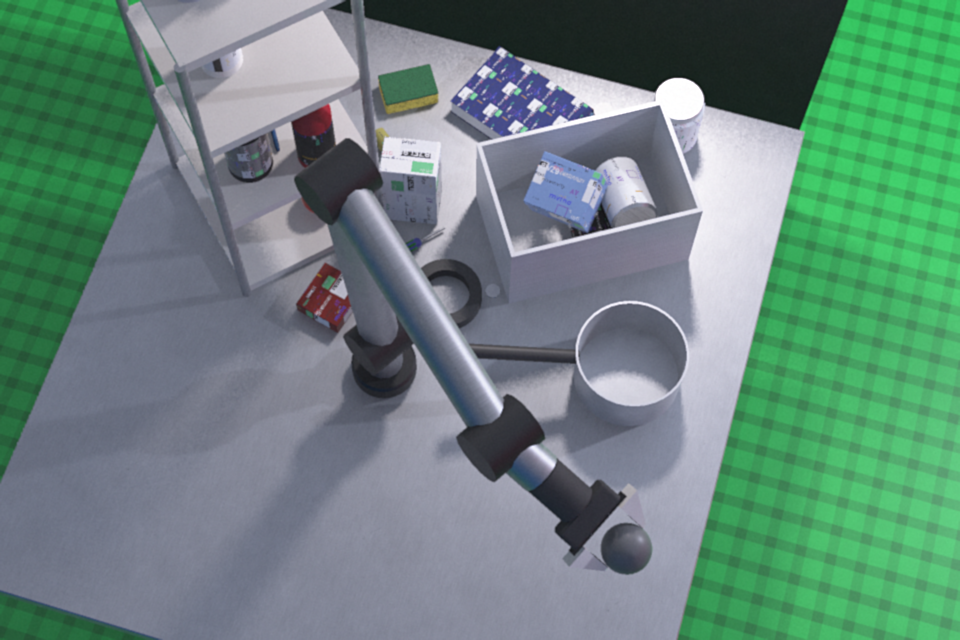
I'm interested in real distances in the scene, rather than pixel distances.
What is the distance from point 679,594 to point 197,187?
1.001 meters

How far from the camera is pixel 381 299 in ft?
7.454

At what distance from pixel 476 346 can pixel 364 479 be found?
26.7 centimetres

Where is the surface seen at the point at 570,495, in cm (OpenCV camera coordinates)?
(11.3, 22.0, 204.0)

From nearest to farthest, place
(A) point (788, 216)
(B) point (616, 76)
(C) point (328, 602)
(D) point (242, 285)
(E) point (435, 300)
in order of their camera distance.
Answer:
(E) point (435, 300)
(C) point (328, 602)
(D) point (242, 285)
(B) point (616, 76)
(A) point (788, 216)

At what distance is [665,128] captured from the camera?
2530 millimetres

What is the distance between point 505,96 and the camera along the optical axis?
2.687 meters

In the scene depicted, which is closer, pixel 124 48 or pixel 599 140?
pixel 599 140

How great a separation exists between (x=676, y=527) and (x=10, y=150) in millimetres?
1712

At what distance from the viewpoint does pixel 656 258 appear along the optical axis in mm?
2571

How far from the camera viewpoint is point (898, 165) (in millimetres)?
3380

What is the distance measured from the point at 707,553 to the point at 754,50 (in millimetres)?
931

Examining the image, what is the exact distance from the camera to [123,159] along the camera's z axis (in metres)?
3.369

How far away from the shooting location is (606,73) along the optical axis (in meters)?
3.087

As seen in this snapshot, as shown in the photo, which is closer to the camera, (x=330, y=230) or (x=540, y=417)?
(x=330, y=230)

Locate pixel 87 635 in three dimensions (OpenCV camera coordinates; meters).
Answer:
(-0.718, 0.577, 2.976)

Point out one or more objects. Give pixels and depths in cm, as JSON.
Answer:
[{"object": "sponge", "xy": [408, 88], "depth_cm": 269.2}, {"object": "box", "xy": [566, 192], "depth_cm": 245.2}]

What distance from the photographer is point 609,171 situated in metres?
2.539
